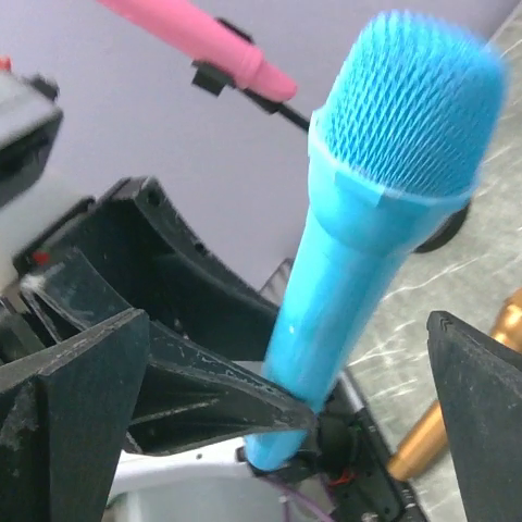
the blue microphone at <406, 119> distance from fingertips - 2.8 inches
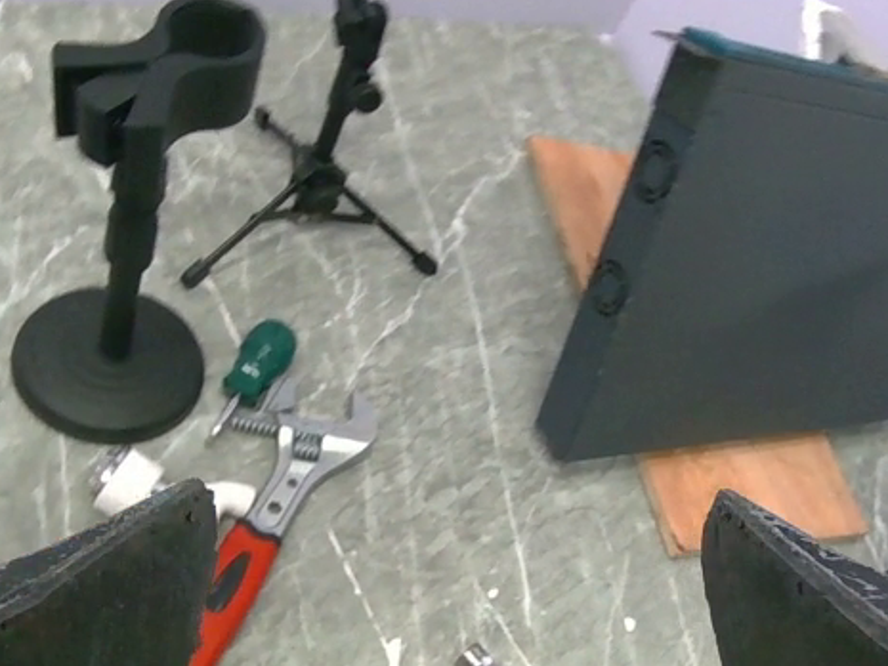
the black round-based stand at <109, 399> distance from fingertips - 15.9 inches
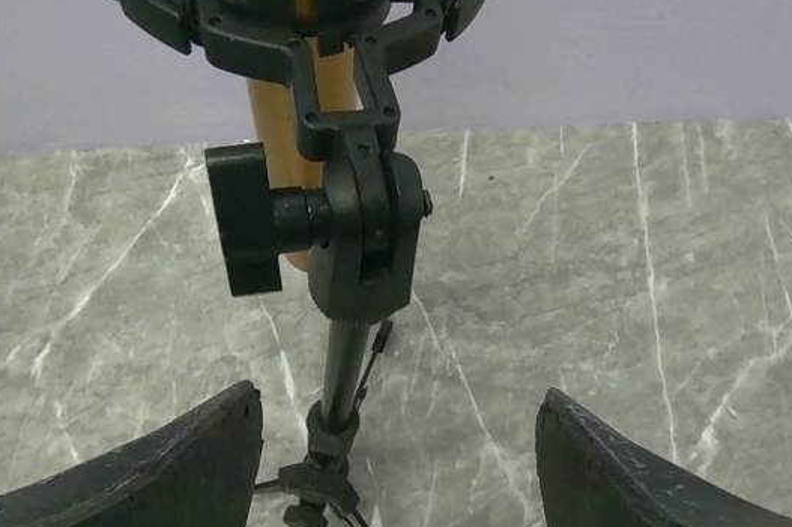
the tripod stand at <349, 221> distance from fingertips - 2.1 inches
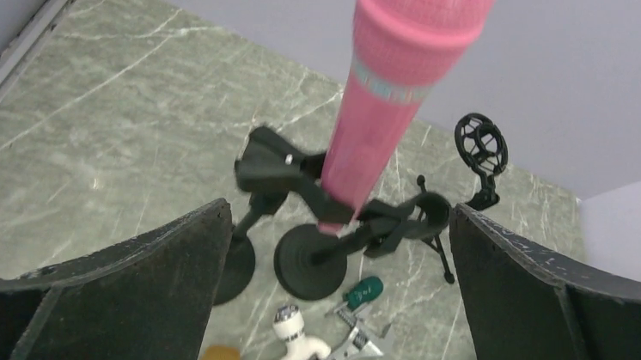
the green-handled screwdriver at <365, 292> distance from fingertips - 16.6 inches
